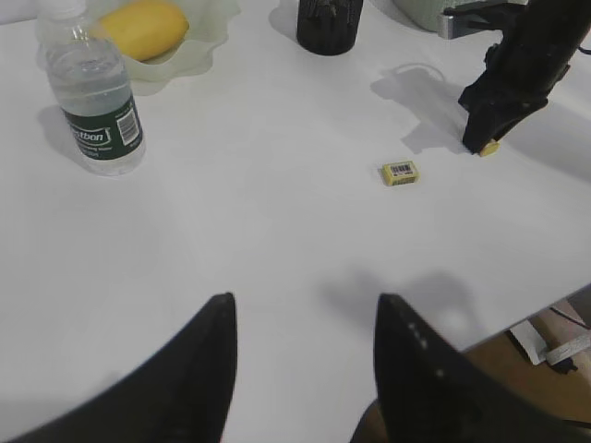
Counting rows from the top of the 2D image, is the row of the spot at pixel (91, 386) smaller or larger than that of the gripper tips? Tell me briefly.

The row number is larger for the spot at pixel (91, 386).

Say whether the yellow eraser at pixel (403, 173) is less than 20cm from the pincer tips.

no

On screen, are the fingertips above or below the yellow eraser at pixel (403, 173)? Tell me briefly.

The fingertips appear below the yellow eraser at pixel (403, 173) in the picture.

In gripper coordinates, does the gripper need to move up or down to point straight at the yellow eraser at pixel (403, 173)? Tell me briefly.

Shift down.

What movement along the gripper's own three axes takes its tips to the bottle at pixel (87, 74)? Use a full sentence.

To land the fingertips on the bottle at pixel (87, 74), translate the gripper 16.4cm to the left, 4.0cm up and 26.1cm forward.

